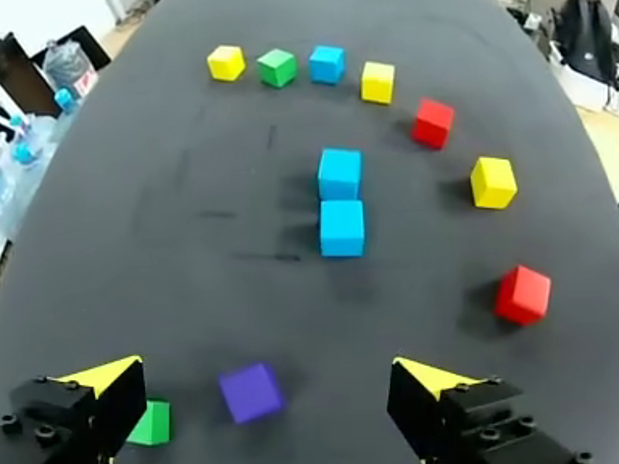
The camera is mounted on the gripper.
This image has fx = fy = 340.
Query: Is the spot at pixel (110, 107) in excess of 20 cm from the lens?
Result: yes
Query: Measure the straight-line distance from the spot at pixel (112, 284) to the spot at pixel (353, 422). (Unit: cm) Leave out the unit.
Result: 22.4
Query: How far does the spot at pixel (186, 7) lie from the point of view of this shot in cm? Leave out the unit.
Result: 51.2
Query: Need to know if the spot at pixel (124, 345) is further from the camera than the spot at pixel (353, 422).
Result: yes
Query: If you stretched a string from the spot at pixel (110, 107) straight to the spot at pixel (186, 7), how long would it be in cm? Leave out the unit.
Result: 29.7
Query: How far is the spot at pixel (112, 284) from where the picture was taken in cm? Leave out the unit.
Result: 25.5
